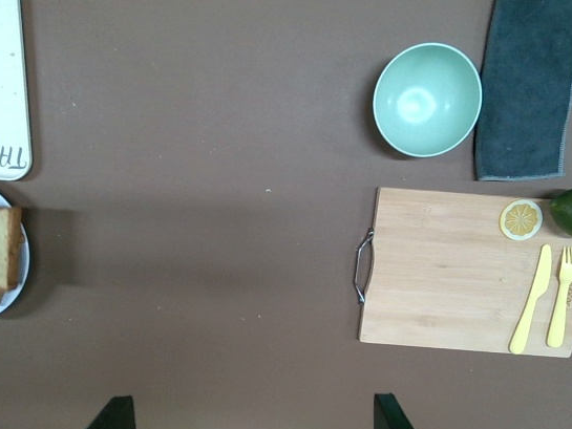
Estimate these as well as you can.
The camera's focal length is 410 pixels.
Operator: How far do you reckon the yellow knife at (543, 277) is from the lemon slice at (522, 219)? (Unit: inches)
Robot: 3.8 inches
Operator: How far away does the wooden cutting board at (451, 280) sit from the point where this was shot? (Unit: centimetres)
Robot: 59.6 centimetres
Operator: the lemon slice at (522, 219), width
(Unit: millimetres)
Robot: 59 millimetres
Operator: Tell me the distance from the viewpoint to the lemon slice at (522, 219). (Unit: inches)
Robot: 22.4 inches
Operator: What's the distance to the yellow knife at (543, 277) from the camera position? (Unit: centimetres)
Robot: 59.0 centimetres
